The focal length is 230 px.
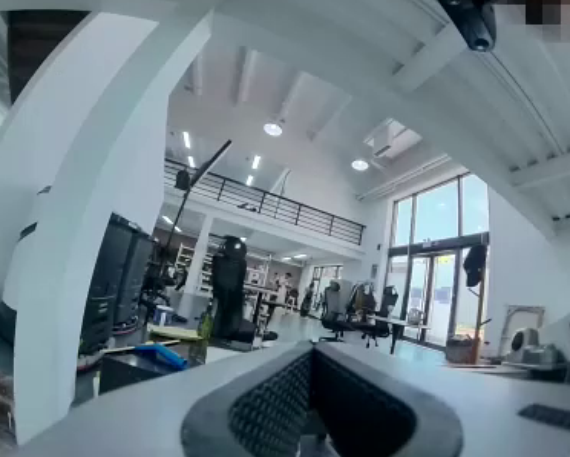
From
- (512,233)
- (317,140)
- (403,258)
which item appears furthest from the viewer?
(317,140)

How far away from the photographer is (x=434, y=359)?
11.884 ft

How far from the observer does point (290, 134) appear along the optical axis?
6.885 meters

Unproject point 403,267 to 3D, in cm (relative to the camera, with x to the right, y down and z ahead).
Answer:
(330.9, 111.9, 592.4)

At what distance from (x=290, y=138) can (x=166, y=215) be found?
4.319 m

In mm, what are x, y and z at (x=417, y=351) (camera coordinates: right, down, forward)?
(2754, 2665, 4103)

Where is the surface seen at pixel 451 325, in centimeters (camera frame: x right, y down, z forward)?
(364.3, 221.4, 416.1)

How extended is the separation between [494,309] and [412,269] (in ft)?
8.560

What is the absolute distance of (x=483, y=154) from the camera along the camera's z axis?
68.64 inches

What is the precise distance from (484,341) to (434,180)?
13.368 feet

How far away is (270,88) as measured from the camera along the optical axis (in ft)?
19.101

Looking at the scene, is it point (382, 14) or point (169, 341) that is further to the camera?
point (382, 14)

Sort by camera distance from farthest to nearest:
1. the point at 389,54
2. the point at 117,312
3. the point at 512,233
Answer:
the point at 512,233
the point at 117,312
the point at 389,54

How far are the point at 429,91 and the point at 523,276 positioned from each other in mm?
3751

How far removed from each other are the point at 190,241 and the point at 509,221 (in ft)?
25.809

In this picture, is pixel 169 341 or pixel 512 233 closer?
pixel 169 341

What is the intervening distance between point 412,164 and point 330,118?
2.591 m

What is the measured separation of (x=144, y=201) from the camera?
343.1 cm

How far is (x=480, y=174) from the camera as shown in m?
1.914

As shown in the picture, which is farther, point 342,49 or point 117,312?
point 117,312

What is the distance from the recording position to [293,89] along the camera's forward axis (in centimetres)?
543.4

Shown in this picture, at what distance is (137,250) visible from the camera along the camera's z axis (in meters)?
2.047

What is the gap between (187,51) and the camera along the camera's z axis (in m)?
1.162
